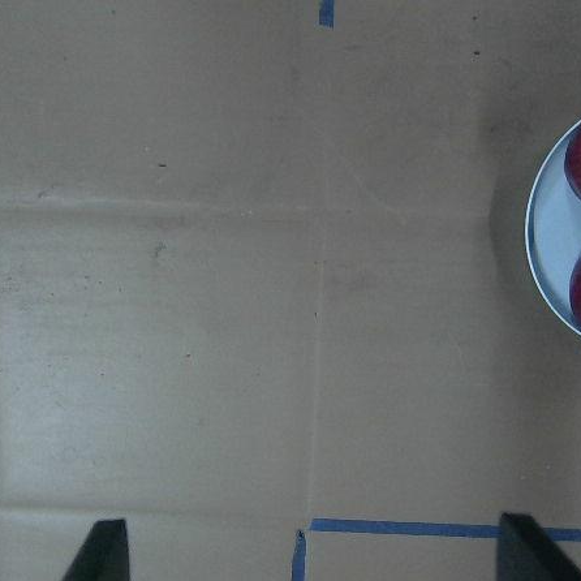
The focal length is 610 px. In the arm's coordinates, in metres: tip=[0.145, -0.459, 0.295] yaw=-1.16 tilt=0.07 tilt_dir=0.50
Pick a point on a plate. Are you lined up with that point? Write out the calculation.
Plate: at (562, 224)
Spot straight below the gripper: (286, 375)
Offset right in the picture ≈ 0.200 m
Offset up in the picture ≈ 0.107 m
Picture right, in the arm's axes = (cos(yaw), sin(yaw)) = (cos(-1.16), sin(-1.16)) = (0.399, -0.917)
Picture up, in the arm's axes = (-sin(yaw), cos(yaw)) = (0.917, 0.399)
Move = offset right * picture right + offset up * picture up = 0.200 * (0.399, -0.917) + 0.107 * (0.917, 0.399) = (0.178, -0.141) m
Goal = tip + move = (0.145, -0.459) + (0.178, -0.141) = (0.323, -0.600) m
Distance to move = sqrt(0.178^2 + (-0.141)^2) = 0.227 m
Lined up (within 0.02 m)? 0.227 >= 0.02, so no
